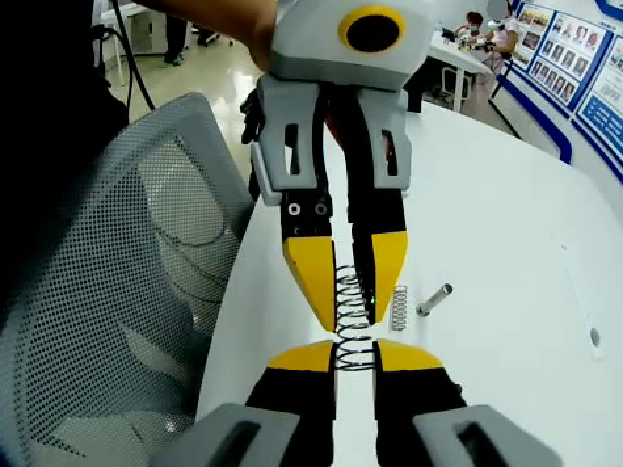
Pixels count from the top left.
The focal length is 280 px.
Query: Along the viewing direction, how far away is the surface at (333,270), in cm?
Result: 12.6
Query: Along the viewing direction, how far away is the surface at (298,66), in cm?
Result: 11.4
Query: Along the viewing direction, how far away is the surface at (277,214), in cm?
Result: 35.3
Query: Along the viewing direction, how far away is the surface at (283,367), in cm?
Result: 8.4
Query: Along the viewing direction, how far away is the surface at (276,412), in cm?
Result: 5.8
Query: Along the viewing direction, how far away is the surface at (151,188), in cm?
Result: 23.4
